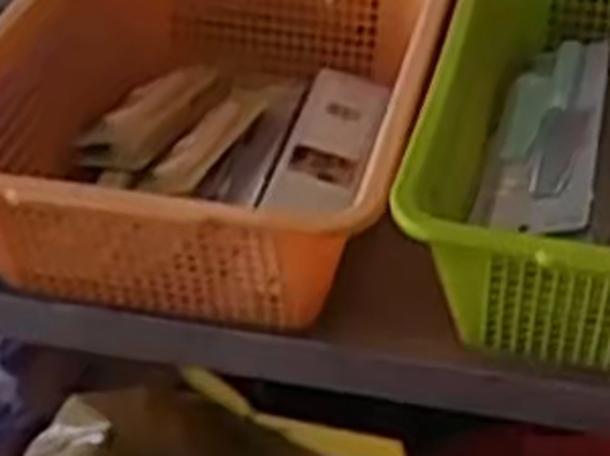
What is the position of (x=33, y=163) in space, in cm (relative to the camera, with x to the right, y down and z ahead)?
(-23.1, -5.6, 110.1)

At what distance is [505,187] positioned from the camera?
821 mm

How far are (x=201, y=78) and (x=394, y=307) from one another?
0.246 m

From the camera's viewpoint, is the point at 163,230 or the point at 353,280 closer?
the point at 163,230

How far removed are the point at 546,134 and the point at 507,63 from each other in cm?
10.3

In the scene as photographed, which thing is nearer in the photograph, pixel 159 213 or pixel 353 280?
pixel 159 213

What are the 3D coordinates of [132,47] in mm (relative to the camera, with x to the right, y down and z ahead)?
(-137, -144, 1013)

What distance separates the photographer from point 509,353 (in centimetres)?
75.0

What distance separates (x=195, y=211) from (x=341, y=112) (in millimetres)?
277

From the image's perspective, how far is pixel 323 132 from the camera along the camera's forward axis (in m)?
0.912

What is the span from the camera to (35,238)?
2.482 ft

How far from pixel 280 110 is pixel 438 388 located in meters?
0.316

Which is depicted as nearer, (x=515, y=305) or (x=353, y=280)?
(x=515, y=305)

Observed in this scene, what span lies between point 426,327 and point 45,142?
1.271ft

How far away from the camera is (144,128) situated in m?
0.904

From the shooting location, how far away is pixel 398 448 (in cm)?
117.5

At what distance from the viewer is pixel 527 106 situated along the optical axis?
36.40 inches

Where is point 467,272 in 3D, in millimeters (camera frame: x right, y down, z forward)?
(90, 25, 694)

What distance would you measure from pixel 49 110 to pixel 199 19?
0.156 metres

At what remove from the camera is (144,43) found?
3.317 feet

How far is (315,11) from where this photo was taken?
1.028m
